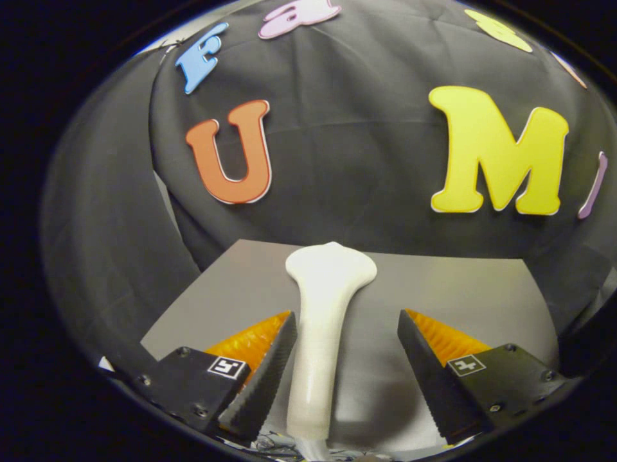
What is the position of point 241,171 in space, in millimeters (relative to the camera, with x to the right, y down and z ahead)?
(-174, -171, 495)

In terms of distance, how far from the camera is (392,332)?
0.18m

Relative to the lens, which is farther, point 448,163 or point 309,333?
point 448,163

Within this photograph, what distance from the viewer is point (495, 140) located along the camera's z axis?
257mm

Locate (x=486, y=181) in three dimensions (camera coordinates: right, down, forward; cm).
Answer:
(37.8, -13.2, 32.7)

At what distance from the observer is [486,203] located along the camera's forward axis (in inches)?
13.85

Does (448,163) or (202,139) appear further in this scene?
(202,139)

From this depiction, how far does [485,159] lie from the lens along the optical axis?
294 millimetres

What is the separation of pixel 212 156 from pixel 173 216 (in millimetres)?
322

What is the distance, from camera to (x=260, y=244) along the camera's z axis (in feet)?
1.33

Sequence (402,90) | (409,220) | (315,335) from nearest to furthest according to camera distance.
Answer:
(315,335) → (402,90) → (409,220)

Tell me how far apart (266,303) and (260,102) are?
1.485ft

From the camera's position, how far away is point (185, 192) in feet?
1.88

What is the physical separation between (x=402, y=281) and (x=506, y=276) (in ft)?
0.56

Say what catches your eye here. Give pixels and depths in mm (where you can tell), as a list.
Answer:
- white garment steamer (322, 321)
- grey desk (465, 289): 206 mm

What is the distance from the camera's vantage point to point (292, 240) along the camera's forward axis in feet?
1.88

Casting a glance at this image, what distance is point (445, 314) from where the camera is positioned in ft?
0.60

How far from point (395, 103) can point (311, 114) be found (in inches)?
6.54
